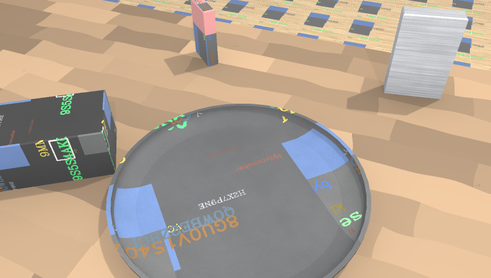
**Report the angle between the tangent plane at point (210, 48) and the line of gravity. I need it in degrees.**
0°

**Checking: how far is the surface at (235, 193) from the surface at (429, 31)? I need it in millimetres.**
177 millimetres

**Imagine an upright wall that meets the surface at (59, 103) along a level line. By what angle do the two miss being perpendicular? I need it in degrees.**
0°

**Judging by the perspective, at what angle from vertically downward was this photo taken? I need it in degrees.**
47°

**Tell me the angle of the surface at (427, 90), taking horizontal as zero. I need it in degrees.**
90°

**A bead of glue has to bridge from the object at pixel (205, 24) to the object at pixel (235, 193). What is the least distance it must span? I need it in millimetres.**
69 millimetres

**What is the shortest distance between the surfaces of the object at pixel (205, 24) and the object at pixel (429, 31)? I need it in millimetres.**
141 millimetres

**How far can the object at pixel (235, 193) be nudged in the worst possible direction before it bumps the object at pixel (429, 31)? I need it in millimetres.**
75 millimetres

